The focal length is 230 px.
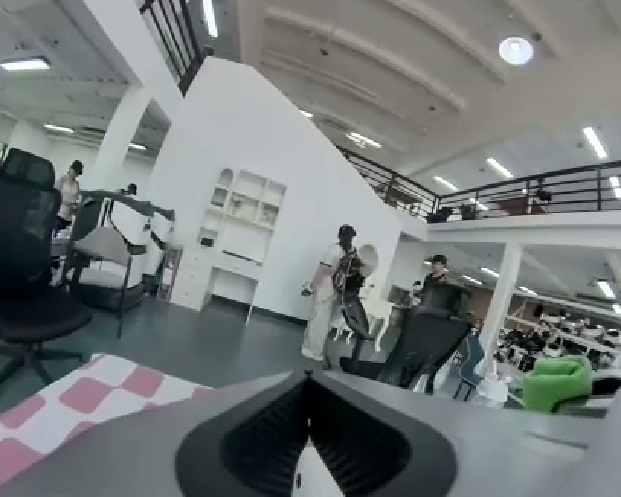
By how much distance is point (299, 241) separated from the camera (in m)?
3.30

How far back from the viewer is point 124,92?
2.32 metres

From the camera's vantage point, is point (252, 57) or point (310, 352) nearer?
point (310, 352)

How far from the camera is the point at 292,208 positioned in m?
3.25

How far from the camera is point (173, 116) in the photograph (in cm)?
287.4

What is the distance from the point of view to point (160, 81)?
2.25 m

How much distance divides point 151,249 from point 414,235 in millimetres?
5392

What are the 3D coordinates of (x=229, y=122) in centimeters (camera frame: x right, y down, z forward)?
(-116.6, -184.6, 303.5)

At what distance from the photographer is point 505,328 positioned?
327.7cm

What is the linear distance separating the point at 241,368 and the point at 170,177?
2708 mm

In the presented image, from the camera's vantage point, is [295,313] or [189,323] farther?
[295,313]

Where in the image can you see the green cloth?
(557,381)

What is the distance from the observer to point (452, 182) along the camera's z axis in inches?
295.90

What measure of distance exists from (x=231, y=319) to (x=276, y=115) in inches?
116.81

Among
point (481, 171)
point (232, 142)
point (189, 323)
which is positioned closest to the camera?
point (189, 323)

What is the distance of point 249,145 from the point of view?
10.155 feet

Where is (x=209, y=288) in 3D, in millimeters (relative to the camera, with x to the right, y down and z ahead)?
(-1345, 531, 2883)

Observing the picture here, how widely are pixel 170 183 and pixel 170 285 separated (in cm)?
145.9
